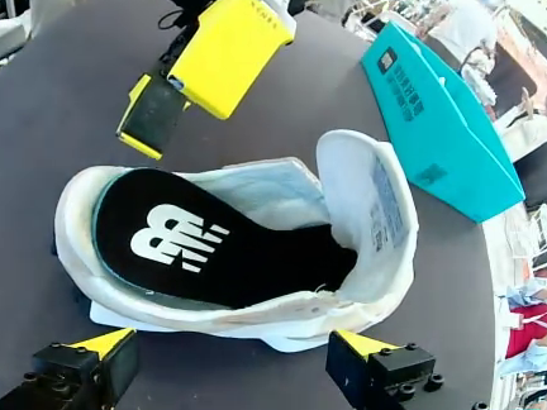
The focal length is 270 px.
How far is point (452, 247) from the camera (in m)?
0.336
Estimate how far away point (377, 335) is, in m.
0.241
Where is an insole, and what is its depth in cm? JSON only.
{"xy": [172, 241], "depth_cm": 12.8}
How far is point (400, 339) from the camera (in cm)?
24.7
